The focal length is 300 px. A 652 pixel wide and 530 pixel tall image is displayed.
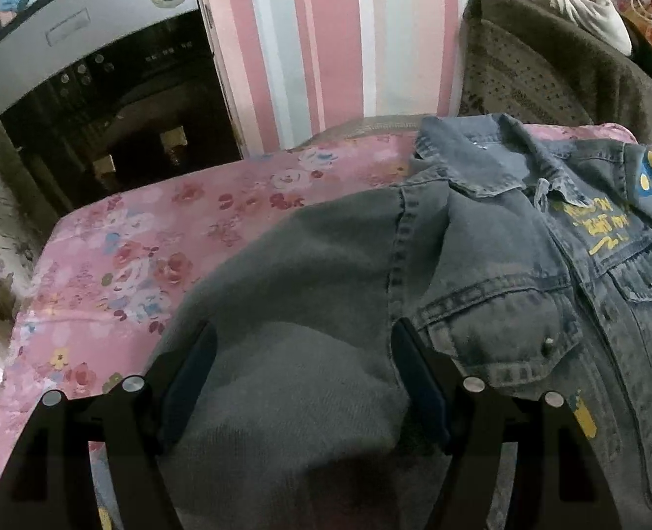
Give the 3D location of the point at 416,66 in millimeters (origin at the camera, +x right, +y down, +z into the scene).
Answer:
(252, -519, 656)

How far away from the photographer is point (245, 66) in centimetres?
57.2

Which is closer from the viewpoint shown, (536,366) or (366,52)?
(536,366)

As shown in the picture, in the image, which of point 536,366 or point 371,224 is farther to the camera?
point 371,224

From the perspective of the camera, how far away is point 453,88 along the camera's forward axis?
0.726 meters

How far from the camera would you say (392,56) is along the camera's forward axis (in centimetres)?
62.6

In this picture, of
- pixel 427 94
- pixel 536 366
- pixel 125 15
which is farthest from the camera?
pixel 427 94

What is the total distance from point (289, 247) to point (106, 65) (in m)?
0.359

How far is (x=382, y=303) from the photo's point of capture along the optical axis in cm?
16.6

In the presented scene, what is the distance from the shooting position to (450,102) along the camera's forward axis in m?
0.765

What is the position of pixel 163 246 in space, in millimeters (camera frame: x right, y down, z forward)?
(-139, -15, 234)

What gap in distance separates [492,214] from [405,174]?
0.113 metres

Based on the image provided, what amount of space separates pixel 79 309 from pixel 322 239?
218 millimetres

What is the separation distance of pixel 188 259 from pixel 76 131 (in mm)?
320

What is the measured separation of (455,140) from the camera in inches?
9.66

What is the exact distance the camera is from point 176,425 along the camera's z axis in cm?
6.9

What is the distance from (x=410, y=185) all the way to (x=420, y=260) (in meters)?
0.048

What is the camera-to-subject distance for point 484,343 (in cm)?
11.9

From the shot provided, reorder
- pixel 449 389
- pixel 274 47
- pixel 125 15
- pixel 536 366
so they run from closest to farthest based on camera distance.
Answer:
pixel 449 389, pixel 536 366, pixel 125 15, pixel 274 47

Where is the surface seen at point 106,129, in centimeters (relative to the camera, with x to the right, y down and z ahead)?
(-31.8, -19.7, 32.6)

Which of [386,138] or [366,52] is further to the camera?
[366,52]

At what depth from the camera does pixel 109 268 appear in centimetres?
22.1

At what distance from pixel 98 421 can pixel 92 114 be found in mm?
430
